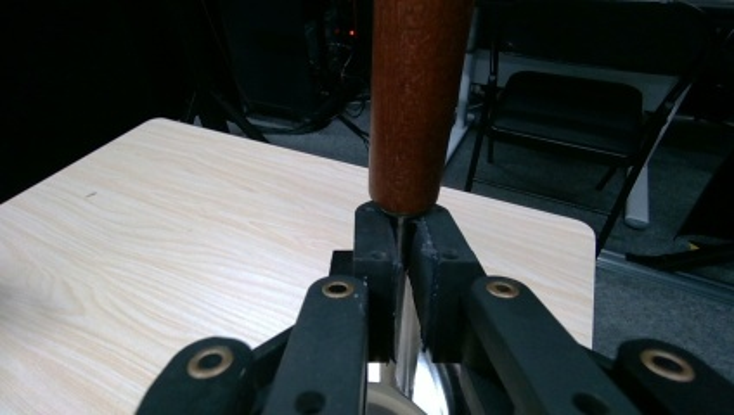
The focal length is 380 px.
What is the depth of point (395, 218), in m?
0.10
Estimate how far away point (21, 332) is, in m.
0.39
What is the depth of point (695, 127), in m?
1.61
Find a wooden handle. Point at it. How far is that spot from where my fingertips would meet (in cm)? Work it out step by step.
Where the fingertips would meet: pixel (395, 236), depth ≈ 11.2 cm
Wooden handle: pixel (421, 26), depth ≈ 7.1 cm
Forward = object depth − fingertip depth = 7.1 − 11.2 = -4.1 cm
Right of the fingertips ≈ 0.2 cm
Down from the fingertips ≈ -4.3 cm
Distance = √(forward² + right² + down²) = √((-4.1)² + 0.2² + (-4.3)²) = 5.9 cm
